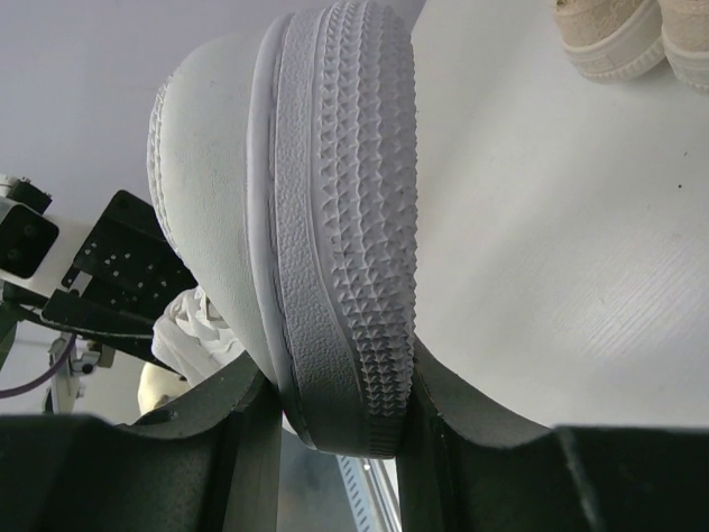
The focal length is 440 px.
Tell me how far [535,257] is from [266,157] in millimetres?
380

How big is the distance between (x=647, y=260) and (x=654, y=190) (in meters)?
0.05

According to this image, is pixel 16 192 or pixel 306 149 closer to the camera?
pixel 306 149

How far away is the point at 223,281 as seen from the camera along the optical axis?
0.272 ft

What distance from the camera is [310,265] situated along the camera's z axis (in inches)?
2.92

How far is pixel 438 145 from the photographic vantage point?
0.58m

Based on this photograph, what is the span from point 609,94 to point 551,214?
111 mm

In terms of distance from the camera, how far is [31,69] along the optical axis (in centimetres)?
66.4

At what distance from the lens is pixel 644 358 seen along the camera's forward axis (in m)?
0.30

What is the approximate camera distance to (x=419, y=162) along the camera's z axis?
61.9 centimetres

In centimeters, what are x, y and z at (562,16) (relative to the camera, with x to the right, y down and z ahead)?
(14.7, -17.6, 31.0)

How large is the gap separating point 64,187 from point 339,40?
0.88 meters

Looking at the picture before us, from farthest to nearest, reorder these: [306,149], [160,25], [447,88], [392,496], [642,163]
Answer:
1. [160,25]
2. [447,88]
3. [642,163]
4. [306,149]
5. [392,496]

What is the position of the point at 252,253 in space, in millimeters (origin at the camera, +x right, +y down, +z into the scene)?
(-18, -2, 76)

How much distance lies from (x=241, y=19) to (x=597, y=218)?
2.059 ft

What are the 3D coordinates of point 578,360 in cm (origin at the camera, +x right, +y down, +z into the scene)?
(17.8, 7.6, 34.8)

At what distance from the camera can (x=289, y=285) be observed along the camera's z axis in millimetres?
76

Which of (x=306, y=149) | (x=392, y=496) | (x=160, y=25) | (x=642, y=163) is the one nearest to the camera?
(x=392, y=496)

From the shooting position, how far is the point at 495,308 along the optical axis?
0.43 m

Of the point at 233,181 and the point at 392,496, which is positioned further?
the point at 233,181

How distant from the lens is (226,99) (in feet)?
0.25

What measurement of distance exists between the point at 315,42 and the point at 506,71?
0.50 metres

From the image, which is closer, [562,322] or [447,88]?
[562,322]
